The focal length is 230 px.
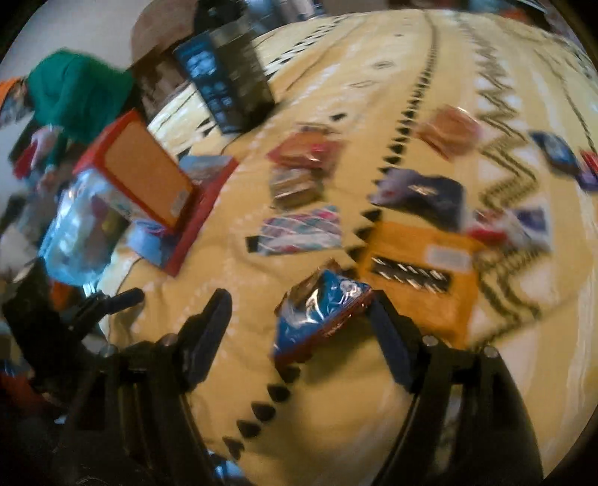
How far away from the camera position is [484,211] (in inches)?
5.36

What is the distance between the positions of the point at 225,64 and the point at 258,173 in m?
0.186

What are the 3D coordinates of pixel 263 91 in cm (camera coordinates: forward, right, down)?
(33.6, -5.5, -25.2)

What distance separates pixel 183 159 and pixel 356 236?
12.38 inches

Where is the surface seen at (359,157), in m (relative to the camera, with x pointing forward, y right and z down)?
(0.219, 0.065, -0.082)

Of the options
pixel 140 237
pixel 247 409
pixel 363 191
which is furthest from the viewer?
pixel 140 237

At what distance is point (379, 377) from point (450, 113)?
0.269 metres

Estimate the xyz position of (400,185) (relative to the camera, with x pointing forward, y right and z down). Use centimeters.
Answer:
(18.0, 9.0, -4.4)

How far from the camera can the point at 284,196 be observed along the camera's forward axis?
0.225m

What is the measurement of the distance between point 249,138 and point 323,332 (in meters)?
0.298

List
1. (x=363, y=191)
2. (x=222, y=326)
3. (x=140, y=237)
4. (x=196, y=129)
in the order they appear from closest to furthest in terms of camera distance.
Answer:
1. (x=222, y=326)
2. (x=363, y=191)
3. (x=140, y=237)
4. (x=196, y=129)

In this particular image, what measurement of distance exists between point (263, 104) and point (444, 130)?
287mm

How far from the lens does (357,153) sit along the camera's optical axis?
22.3 cm

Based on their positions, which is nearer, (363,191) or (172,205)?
(363,191)

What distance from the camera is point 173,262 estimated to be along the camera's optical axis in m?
0.237

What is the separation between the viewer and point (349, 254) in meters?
0.173

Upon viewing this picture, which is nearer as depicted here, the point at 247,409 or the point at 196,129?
the point at 247,409

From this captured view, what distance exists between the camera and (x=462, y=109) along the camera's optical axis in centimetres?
19.5

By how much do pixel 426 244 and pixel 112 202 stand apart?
0.320m

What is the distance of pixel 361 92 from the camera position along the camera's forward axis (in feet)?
0.898

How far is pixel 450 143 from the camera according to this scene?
18.2 centimetres

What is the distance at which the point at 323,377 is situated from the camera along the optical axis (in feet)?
0.422

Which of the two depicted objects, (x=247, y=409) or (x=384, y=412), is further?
(x=247, y=409)
